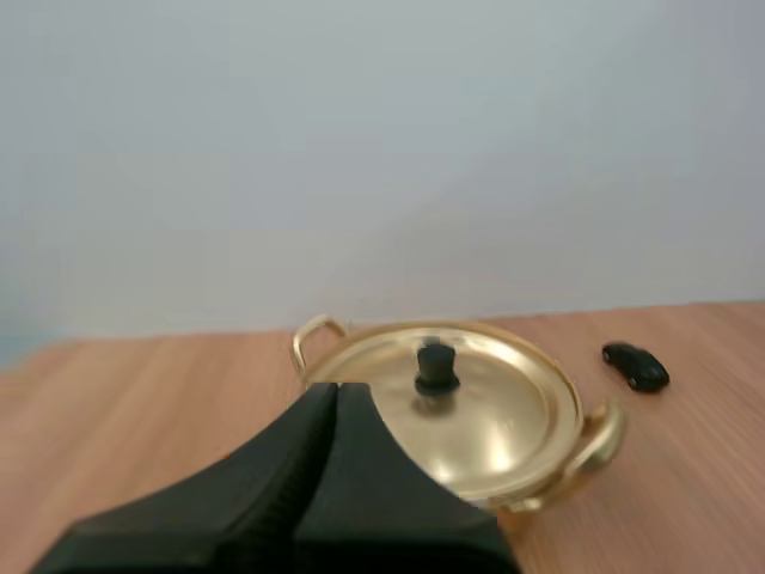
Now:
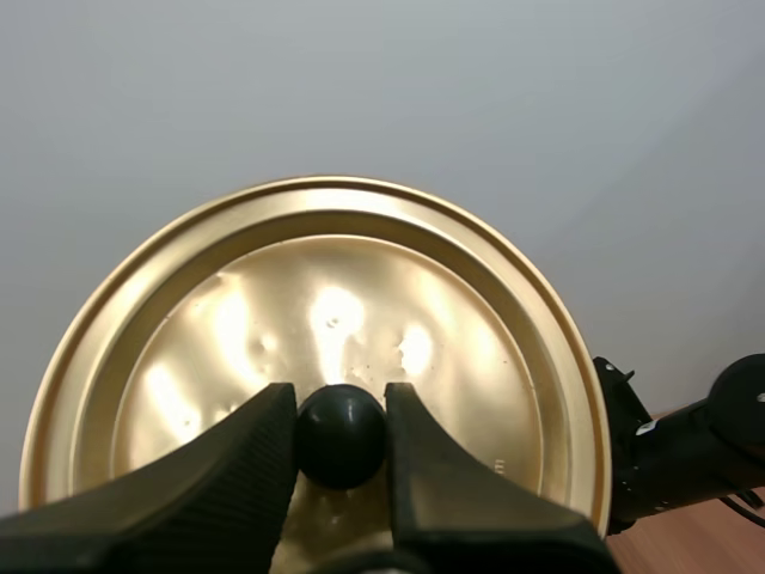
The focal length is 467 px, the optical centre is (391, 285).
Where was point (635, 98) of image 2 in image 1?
out of view
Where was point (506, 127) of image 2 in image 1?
out of view
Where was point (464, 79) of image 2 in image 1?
out of view
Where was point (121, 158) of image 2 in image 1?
out of view
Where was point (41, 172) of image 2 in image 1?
out of view
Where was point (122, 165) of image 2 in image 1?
out of view
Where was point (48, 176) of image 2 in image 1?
out of view
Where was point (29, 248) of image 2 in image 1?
out of view
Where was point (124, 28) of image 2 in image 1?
out of view
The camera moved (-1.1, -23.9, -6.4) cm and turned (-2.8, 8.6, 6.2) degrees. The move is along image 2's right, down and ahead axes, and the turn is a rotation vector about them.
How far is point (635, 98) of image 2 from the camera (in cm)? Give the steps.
In image 1: out of view, so can't triangulate
Depth by eye: about 43.4 cm
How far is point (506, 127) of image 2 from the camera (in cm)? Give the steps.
In image 1: out of view, so can't triangulate
Depth by eye: about 41.7 cm
